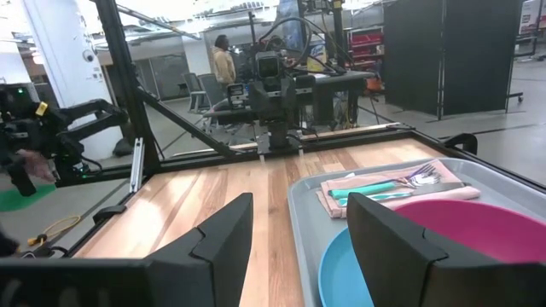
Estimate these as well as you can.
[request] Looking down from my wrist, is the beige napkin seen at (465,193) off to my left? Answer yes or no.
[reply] No
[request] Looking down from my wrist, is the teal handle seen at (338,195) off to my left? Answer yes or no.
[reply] No
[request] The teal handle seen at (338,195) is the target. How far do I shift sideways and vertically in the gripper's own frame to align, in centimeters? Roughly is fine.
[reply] Right: 10 centimeters; down: 18 centimeters
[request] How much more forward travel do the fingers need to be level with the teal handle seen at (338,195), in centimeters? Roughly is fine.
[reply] 33 centimeters
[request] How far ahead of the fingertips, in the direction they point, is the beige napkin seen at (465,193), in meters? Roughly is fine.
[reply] 0.29 meters
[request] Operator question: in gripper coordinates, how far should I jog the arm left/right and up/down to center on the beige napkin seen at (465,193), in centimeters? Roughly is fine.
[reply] Right: 29 centimeters; down: 15 centimeters
